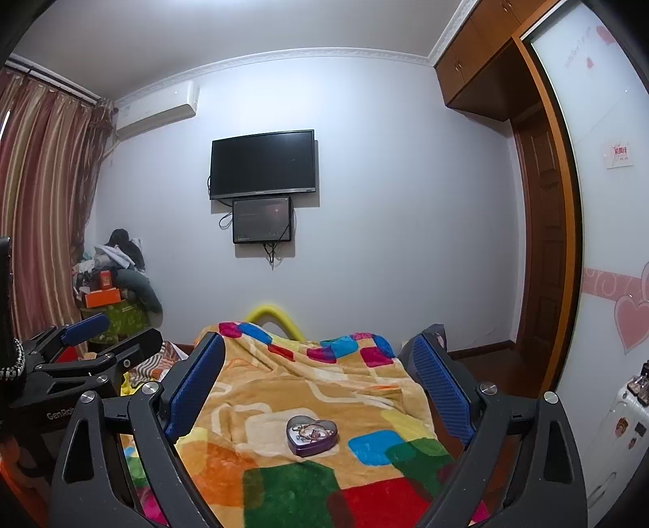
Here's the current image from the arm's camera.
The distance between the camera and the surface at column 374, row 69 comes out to 1.47 m.
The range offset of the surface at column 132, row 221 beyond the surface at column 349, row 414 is 1.14 m.
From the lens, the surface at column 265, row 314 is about 1.67 m away.
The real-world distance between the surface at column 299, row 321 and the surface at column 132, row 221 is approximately 1.58 m.
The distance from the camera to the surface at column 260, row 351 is 0.84 m.
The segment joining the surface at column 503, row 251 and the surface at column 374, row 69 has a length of 1.77 m.
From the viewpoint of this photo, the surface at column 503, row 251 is 1.61 m away.
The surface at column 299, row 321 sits 1.69 m from the camera.
